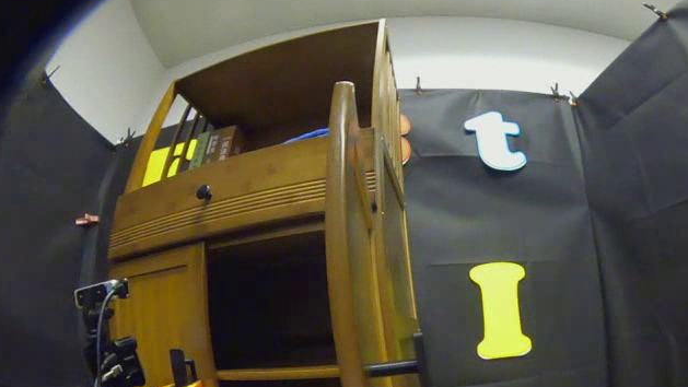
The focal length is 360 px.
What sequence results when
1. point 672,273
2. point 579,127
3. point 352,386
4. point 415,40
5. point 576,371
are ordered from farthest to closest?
point 415,40 > point 579,127 > point 576,371 > point 672,273 > point 352,386

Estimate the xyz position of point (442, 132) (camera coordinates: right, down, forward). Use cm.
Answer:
(32.7, -24.9, 119.7)

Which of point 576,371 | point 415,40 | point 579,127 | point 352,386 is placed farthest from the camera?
point 415,40

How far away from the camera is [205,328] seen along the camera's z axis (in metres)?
0.48

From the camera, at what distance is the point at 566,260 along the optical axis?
2.889 feet

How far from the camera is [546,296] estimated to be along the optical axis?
2.769ft

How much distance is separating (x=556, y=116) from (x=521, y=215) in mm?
542

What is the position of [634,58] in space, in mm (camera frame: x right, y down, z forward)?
(789, -561, 752)

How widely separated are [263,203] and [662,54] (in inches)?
41.48

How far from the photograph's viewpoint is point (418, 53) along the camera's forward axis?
1.88 m

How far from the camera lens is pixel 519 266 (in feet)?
2.98

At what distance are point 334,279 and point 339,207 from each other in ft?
0.13

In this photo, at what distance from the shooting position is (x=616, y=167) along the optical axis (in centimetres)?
82.5

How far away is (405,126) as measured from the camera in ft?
4.03

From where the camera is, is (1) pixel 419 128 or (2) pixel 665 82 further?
(1) pixel 419 128

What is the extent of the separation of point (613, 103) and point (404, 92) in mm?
756

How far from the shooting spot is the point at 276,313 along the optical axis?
80.3 cm

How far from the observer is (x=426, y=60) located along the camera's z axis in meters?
1.82

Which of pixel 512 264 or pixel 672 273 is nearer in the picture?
pixel 672 273

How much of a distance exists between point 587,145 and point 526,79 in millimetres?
819

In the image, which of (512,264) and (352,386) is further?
(512,264)

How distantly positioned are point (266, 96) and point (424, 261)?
0.73m

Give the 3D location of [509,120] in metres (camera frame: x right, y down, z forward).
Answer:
(0.577, -0.333, 1.190)
